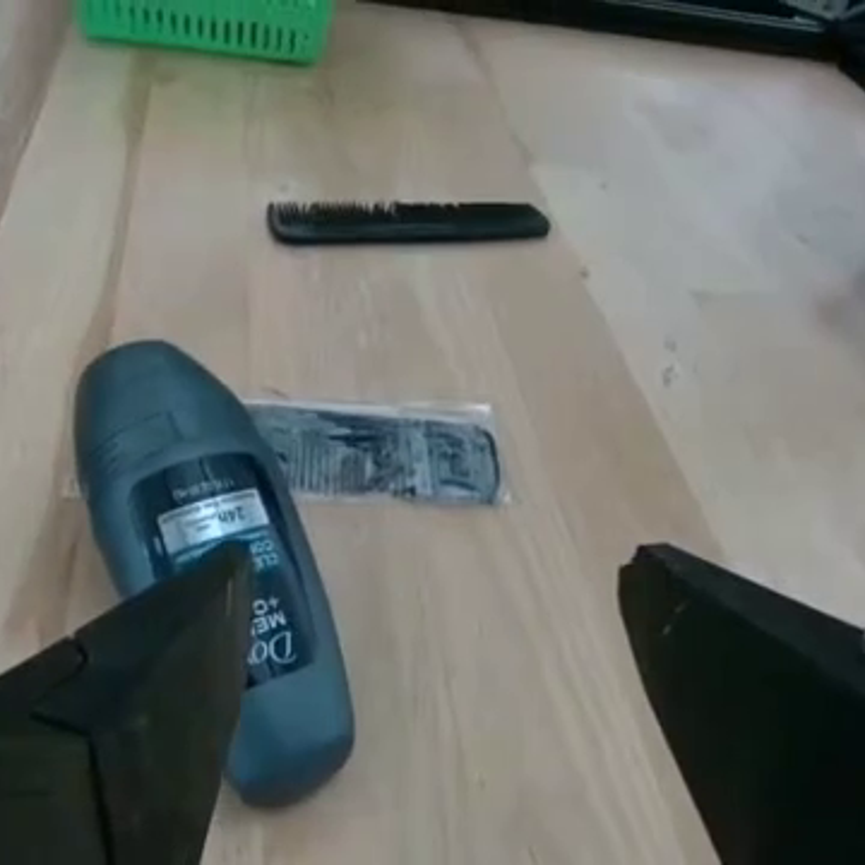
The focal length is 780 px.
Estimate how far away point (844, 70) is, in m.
0.572
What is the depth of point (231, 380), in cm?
25.7
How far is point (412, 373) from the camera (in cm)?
27.3
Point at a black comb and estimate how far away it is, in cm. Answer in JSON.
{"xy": [303, 224], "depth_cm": 31.9}
